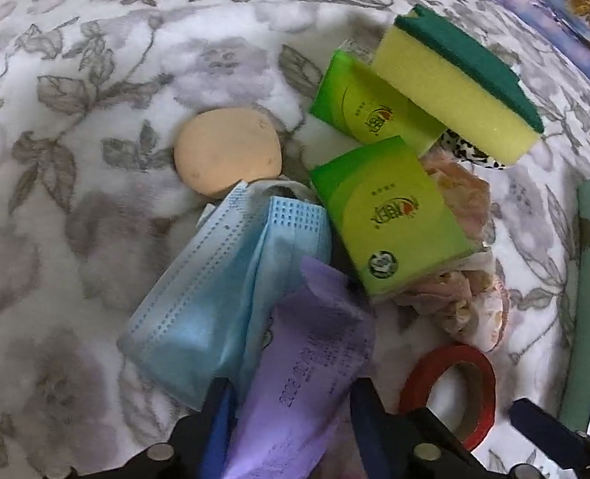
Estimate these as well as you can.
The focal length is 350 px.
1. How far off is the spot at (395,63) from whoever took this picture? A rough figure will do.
Close to 5 in.
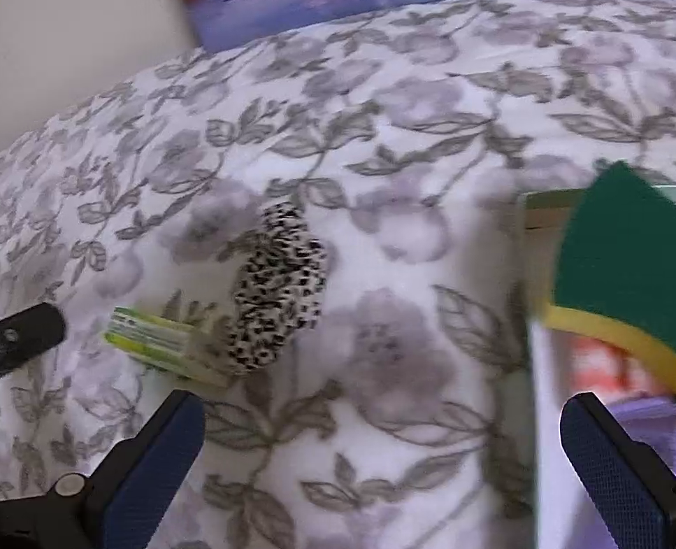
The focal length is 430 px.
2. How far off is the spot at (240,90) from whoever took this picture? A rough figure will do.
Close to 14 in.
